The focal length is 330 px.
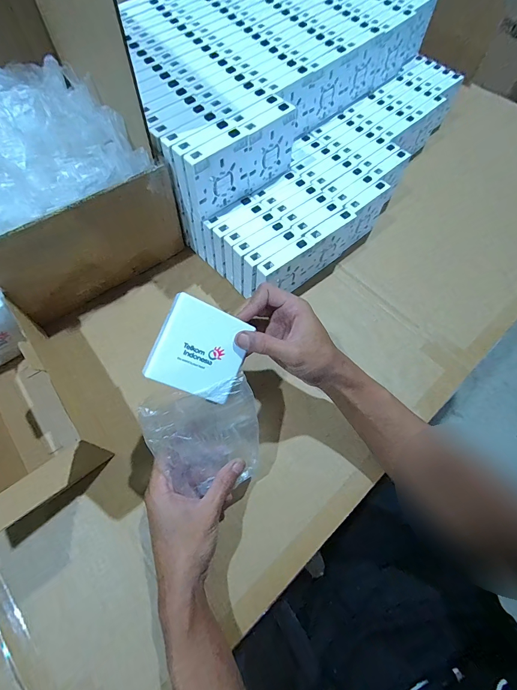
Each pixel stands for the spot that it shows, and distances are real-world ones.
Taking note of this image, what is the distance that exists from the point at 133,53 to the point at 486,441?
54.54 inches

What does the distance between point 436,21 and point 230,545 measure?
42.36 inches

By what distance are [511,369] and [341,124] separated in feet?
3.87

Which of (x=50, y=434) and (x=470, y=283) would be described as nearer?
(x=50, y=434)

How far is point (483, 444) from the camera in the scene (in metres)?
1.14

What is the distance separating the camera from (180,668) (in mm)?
273

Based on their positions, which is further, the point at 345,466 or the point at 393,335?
the point at 393,335

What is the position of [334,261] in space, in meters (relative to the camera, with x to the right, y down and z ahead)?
(0.123, -0.136, 0.544)

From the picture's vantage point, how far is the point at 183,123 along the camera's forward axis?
41.1cm

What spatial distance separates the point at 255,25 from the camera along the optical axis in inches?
20.43

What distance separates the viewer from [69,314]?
0.47 m

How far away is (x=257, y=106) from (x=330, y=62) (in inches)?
6.38

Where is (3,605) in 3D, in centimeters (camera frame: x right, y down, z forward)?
(-25.3, 25.8, 33.1)

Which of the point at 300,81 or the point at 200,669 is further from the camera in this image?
the point at 300,81

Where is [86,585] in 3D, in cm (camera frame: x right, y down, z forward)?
(-17.6, 24.7, 34.3)

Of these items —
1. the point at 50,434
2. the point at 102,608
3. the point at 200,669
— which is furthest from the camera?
the point at 50,434

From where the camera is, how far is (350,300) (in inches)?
20.26

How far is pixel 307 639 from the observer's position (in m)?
0.39

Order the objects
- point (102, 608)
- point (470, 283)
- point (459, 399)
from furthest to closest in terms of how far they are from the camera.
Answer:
point (459, 399) > point (470, 283) > point (102, 608)

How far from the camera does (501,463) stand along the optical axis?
3.688ft

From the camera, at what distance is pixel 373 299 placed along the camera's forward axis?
518 mm

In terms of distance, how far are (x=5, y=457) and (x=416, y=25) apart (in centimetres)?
91.2

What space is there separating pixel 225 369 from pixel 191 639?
23.2cm
